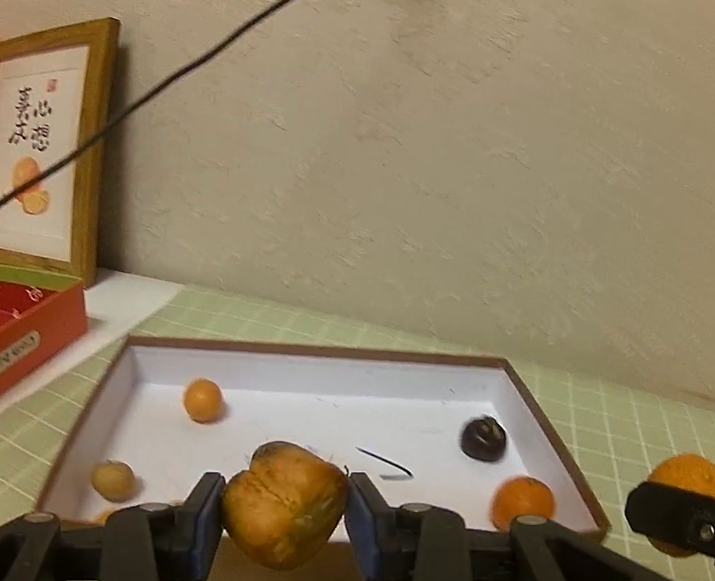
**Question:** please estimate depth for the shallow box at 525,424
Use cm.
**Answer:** 38.9 centimeters.

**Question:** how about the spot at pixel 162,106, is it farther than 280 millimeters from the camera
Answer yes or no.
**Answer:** Yes.

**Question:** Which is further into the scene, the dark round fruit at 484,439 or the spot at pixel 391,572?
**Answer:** The dark round fruit at 484,439.

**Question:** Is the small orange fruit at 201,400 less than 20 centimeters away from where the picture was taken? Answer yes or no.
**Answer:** No.

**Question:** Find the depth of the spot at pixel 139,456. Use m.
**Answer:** 0.331 meters.

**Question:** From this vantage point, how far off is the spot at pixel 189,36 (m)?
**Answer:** 0.550 meters.

